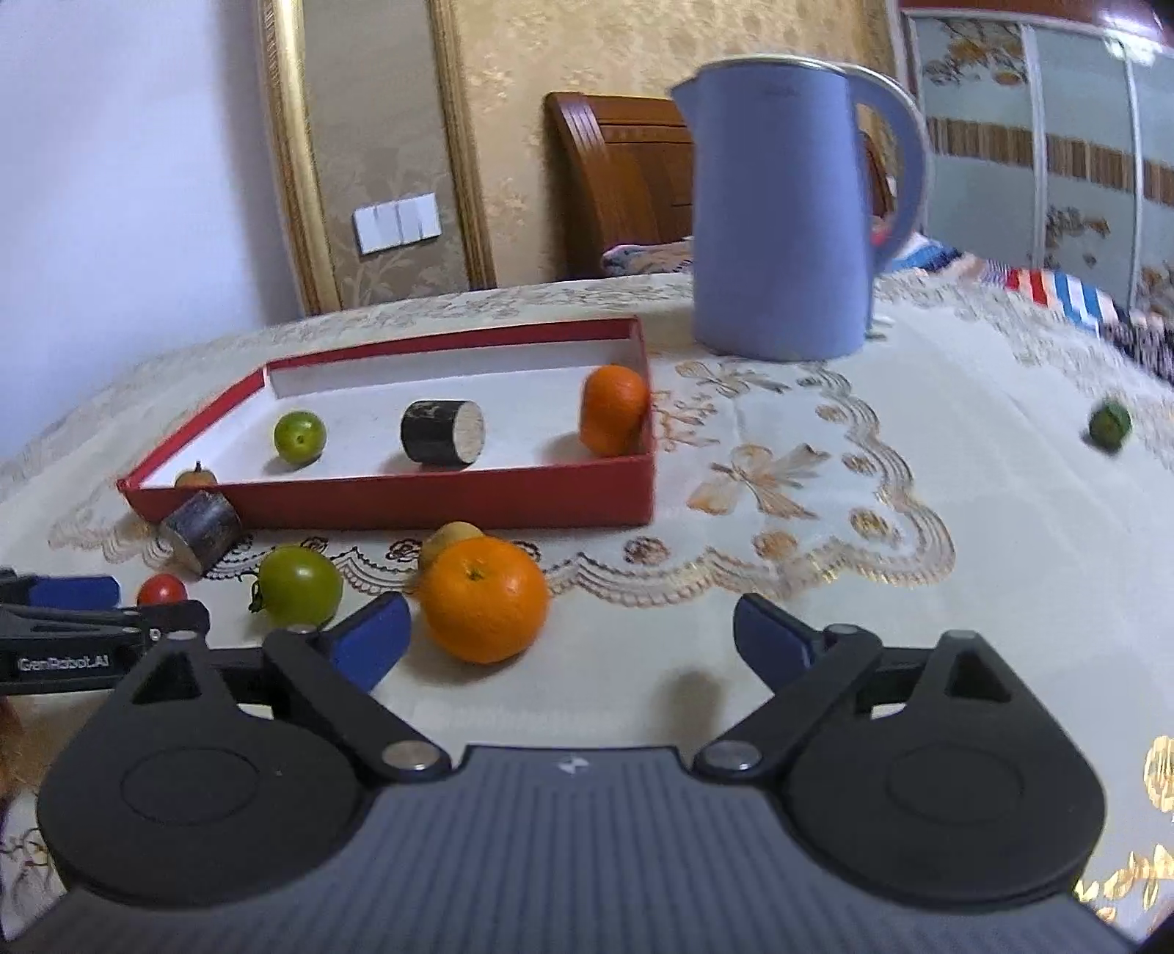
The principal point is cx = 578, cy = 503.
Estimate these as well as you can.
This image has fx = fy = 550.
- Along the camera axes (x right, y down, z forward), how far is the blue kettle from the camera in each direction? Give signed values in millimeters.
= (157, -149, 351)
